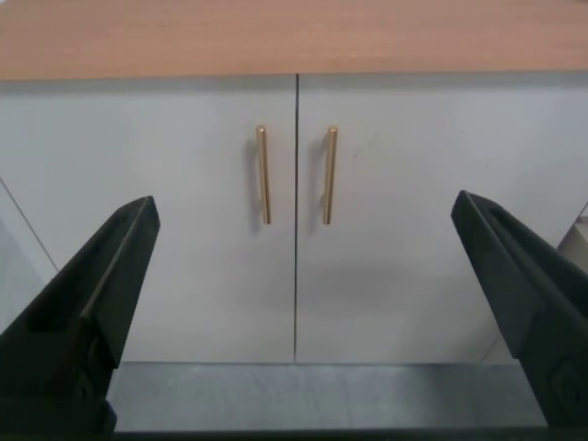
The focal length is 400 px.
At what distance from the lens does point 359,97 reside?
40.9 centimetres

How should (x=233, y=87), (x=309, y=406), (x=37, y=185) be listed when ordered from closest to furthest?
(x=233, y=87)
(x=37, y=185)
(x=309, y=406)

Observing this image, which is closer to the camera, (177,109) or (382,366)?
(177,109)

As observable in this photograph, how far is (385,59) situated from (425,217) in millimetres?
236

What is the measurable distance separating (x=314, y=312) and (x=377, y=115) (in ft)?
1.237

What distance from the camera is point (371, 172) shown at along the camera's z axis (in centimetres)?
47.8

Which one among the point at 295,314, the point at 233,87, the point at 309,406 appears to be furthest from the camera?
the point at 309,406

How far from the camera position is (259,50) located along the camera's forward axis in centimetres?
37.8

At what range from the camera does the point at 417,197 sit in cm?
51.2

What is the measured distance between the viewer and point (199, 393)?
2.851ft

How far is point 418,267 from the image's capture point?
24.07 inches

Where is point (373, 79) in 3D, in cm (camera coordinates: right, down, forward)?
(7.7, -13.9, 39.7)

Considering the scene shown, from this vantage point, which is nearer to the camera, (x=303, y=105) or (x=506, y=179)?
(x=303, y=105)

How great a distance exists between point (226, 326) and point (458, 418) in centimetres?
54.7

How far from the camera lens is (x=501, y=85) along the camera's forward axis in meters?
0.407

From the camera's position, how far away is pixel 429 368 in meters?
0.922

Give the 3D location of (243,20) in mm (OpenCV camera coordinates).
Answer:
(-58, -225, 446)

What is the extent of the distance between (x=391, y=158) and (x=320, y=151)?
84 mm

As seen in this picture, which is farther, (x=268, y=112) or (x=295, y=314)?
(x=295, y=314)

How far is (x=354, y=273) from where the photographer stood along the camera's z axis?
2.022 feet

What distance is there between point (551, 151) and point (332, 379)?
64.6cm

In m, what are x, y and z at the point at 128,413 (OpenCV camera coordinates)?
(-0.360, 0.418, 0.836)

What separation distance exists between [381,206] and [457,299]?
0.273m
